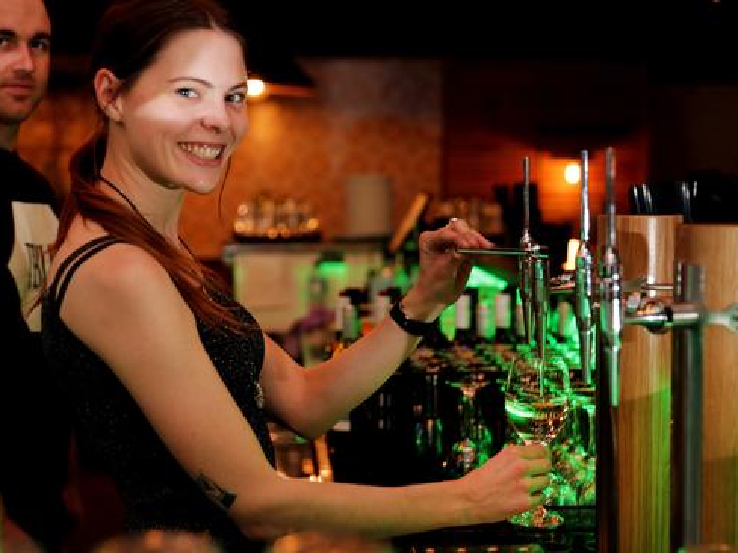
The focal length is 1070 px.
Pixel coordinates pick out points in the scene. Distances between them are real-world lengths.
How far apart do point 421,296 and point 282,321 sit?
14.4 feet

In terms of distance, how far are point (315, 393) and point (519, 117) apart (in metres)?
5.53

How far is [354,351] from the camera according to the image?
6.59 feet

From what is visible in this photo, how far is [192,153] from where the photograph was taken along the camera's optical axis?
1668mm

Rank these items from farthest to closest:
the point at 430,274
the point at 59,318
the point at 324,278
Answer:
the point at 324,278 → the point at 430,274 → the point at 59,318

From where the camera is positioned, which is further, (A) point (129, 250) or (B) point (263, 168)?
(B) point (263, 168)

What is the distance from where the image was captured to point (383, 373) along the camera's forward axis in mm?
1986

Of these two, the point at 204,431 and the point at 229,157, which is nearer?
the point at 204,431

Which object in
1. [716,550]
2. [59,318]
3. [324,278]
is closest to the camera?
[716,550]

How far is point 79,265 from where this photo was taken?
4.95ft

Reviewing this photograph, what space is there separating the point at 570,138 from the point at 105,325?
20.2ft

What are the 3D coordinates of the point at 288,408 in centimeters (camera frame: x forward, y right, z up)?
(202, -15, -25)

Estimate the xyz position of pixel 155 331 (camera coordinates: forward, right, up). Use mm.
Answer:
(1449, -291, -75)

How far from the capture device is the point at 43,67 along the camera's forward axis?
2736 mm

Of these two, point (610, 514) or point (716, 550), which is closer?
point (716, 550)

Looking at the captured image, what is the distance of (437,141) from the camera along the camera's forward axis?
7.36 meters

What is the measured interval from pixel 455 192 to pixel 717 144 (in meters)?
1.89

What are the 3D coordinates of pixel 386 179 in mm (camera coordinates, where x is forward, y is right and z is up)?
(7012, 114, 641)

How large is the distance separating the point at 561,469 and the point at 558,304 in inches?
35.7

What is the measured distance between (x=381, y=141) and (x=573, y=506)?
5.58 meters

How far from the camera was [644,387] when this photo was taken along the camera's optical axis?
152cm

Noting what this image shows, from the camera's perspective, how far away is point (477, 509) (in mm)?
1435

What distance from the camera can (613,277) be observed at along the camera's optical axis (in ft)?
3.97
